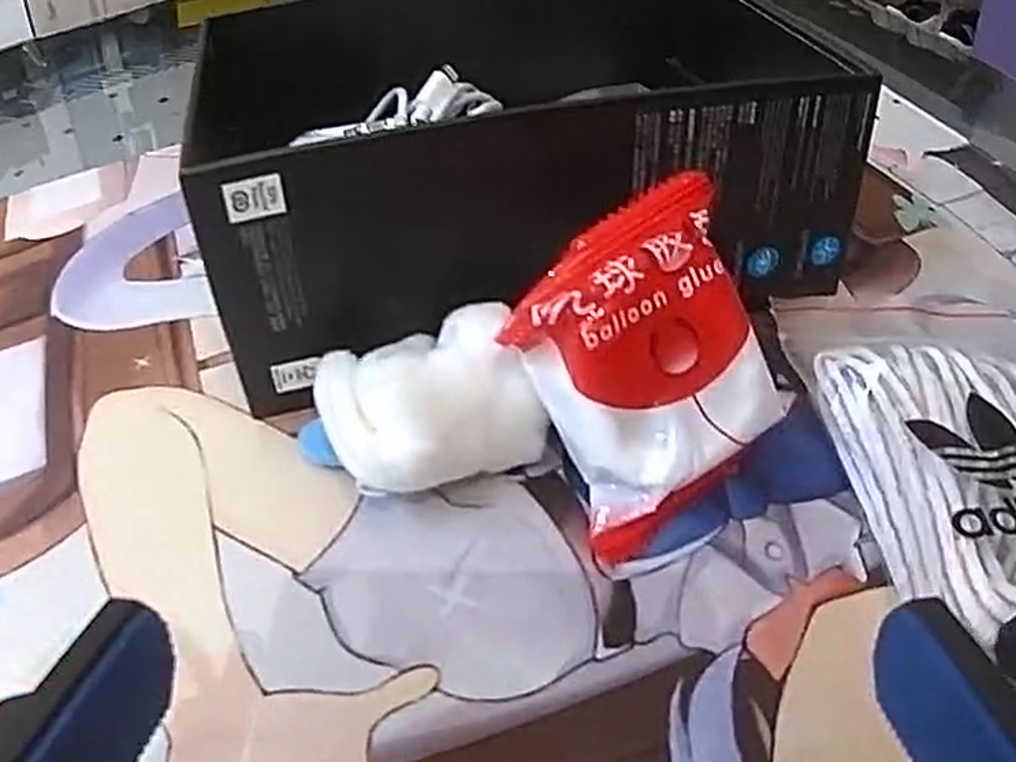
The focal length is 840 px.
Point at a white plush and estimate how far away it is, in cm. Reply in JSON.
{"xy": [424, 397], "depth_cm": 17.8}
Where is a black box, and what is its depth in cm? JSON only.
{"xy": [533, 178], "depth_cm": 19.2}
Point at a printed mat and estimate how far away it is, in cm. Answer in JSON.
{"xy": [28, 547], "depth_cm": 18.0}
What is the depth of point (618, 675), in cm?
15.9
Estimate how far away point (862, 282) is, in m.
0.255
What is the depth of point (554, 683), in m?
0.158
